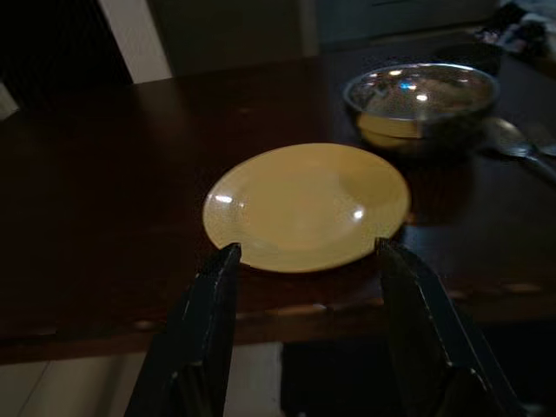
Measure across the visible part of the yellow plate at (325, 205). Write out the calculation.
Real span ≈ 20.9 cm
Endpoints: (203, 220), (408, 195)
Span in the image = √((408 − 203)² + (220 − 195)²) = 207 px
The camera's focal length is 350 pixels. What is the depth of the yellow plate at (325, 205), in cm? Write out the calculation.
Depth = focal length × real span ÷ span in the image = 350 × 20.9 ÷ 207 = 35.3 cm
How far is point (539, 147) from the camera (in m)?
0.398
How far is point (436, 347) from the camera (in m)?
0.069
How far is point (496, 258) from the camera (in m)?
0.290
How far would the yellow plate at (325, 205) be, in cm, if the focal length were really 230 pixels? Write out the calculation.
Depth = focal length × real span ÷ span in the image = 230 × 20.9 ÷ 207 = 23.2 cm
